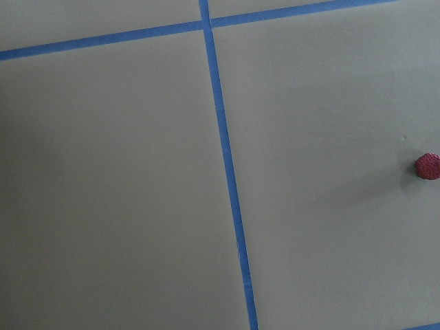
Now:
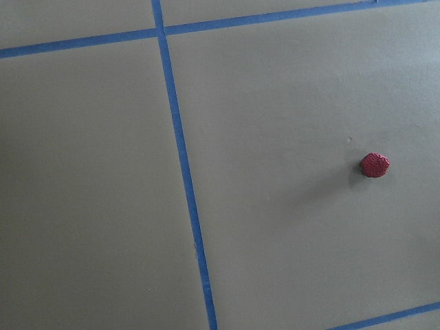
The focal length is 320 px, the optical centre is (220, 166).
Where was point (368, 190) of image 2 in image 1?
[422, 192]
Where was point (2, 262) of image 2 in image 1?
[48, 256]
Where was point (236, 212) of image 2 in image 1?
[281, 213]
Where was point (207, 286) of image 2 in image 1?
[249, 286]
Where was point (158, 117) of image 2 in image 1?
[202, 114]
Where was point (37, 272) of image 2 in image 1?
[81, 267]
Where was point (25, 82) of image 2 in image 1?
[71, 77]
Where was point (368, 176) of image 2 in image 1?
[424, 178]
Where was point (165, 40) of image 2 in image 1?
[211, 33]
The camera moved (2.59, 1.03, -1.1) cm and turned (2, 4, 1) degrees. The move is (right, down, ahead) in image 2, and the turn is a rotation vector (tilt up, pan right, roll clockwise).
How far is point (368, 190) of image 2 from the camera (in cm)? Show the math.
In image 1: (422, 192)
Lens distortion: small
With the camera's turn undone = (422, 192) rotated by (-2, -4, -1) degrees = (393, 199)
Shift in x = 393 - 368 = 25 px
Pixels from centre = 393 - 220 = 173 px
Depth = (focal length × move right - pixels from centre × move ahead) / shift = (320 × 2.59 - 173 × (-1.1)) / 25 = (828.8 - (-190.3)) / 25 = 1019.1 / 25 = 40.8 cm
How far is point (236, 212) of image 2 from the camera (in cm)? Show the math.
In image 1: (281, 213)
Lens distortion: small
With the camera's turn undone = (281, 213) rotated by (-2, -4, -1) degrees = (259, 223)
Shift in x = 259 - 236 = 23 px
Pixels from centre = 259 - 220 = 39 px
Depth = (focal length × move right - pixels from centre × move ahead) / shift = (320 × 2.59 - 39 × (-1.1)) / 23 = (828.8 - (-42.9)) / 23 = 871.7 / 23 = 37.9 cm
